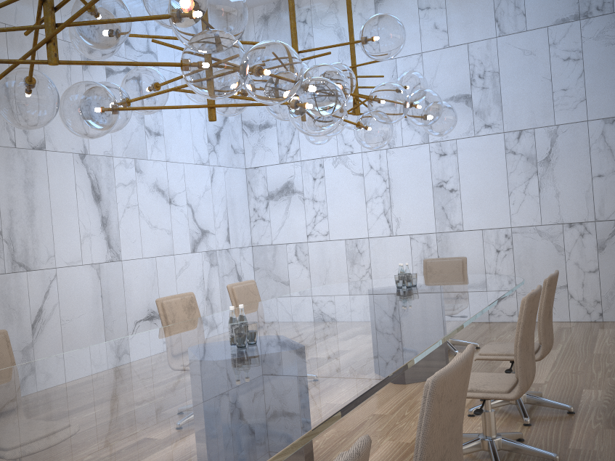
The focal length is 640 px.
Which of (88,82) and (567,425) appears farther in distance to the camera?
(567,425)

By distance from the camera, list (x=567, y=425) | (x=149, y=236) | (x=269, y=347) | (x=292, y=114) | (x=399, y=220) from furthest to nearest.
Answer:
(x=399, y=220)
(x=149, y=236)
(x=567, y=425)
(x=269, y=347)
(x=292, y=114)

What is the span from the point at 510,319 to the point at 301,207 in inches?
135

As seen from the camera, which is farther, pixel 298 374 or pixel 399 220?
pixel 399 220

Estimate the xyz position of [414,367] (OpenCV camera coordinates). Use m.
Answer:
(0.95, 1.22, 5.74)

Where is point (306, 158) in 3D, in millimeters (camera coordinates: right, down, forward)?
(-24, -1096, 9845)

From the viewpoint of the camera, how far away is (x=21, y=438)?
2043 millimetres

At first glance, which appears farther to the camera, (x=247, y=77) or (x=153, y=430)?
(x=247, y=77)

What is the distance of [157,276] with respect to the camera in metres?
8.20

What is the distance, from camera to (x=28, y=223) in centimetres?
649

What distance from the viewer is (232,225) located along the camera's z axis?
9871 millimetres

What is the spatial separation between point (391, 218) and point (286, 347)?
6.16 metres

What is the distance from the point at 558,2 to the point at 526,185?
2303 millimetres

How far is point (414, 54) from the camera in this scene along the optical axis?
9.04m

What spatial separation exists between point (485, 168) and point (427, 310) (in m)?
4.85

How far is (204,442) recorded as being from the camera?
186 centimetres

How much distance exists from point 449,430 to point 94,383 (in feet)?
5.20

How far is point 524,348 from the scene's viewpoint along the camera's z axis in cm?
353

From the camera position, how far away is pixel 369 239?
943 cm

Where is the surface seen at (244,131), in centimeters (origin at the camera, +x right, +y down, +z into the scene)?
(-101, -159, 1032)

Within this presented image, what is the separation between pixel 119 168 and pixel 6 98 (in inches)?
197

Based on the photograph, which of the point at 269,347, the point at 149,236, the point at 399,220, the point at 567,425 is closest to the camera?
the point at 269,347

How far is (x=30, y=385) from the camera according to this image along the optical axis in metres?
2.84
